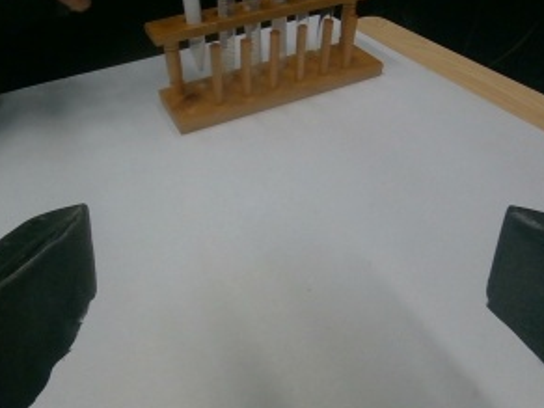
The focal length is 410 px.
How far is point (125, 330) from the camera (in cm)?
24.7
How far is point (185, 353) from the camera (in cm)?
23.5
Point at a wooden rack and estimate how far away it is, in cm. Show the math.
Location: (204, 101)
Edge pixels: (169, 77), (353, 36)
Span in pixels = sqrt((353 - 169)^2 + (77 - 36)^2) = 189 px
Actual span: about 20.5 cm
Depth = focal length * actual span / span in pixels = 410 * 20.5 / 189 = 44.5 cm
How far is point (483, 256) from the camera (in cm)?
27.6
